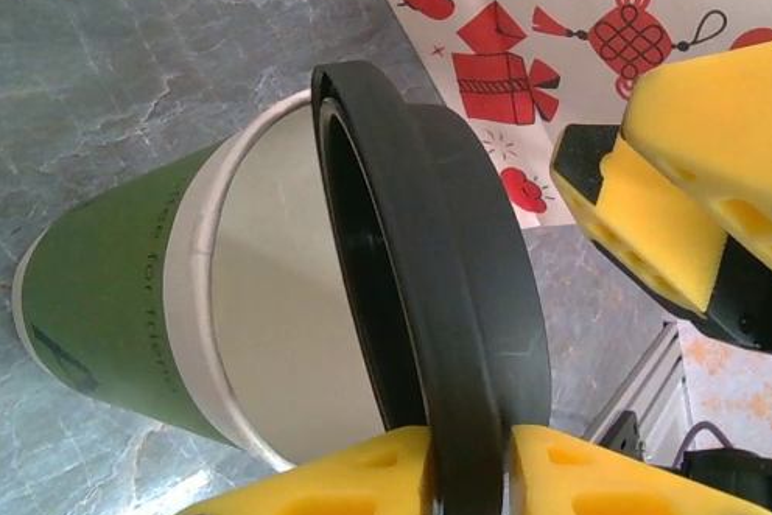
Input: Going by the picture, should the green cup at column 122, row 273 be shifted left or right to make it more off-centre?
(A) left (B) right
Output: (A)
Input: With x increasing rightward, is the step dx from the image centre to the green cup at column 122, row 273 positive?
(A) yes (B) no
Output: (B)
